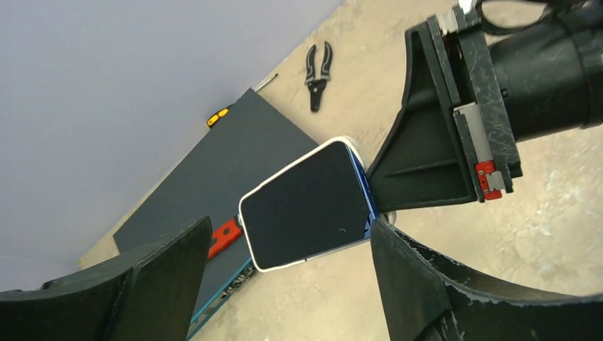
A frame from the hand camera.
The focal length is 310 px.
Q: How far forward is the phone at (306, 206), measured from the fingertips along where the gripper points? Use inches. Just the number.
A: 2.2
